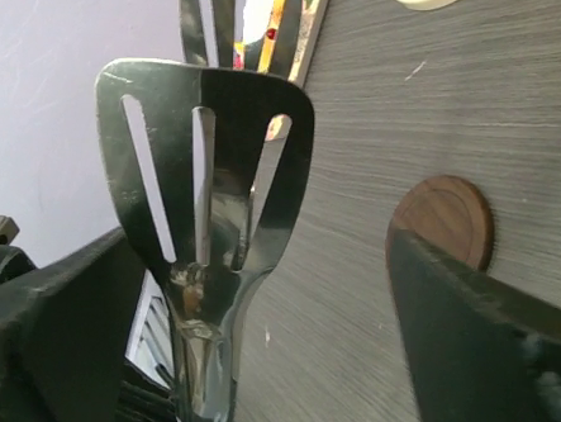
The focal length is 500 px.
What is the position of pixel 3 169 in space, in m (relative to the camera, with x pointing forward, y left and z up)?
(0.723, 0.411, 0.062)

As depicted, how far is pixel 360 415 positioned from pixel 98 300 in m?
0.307

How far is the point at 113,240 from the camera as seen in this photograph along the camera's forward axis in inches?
5.02

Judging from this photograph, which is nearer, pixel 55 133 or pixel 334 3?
pixel 334 3

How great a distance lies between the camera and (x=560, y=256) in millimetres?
265

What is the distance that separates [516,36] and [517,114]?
5.6 centimetres

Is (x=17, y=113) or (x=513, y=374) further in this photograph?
(x=17, y=113)

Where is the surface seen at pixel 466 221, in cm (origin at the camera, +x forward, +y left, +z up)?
(31.5, -11.8, -0.6)

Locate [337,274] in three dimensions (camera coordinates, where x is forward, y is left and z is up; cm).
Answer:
(42.9, -4.9, -5.3)

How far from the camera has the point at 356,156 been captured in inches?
17.34

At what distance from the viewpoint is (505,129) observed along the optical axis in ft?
1.018

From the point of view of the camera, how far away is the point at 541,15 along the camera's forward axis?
11.94 inches

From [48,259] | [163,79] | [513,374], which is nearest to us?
[513,374]

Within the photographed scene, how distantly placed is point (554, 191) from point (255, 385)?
0.347m

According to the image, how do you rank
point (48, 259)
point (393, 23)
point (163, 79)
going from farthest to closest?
point (48, 259) > point (393, 23) > point (163, 79)

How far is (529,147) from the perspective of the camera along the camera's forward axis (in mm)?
293

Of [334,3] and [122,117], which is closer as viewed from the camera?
[122,117]

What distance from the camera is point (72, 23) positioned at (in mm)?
722

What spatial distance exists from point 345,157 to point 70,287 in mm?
378

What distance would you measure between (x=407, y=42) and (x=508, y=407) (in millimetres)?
384

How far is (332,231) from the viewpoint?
17.70 inches

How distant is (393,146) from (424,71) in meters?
0.064

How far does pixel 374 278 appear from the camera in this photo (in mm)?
388
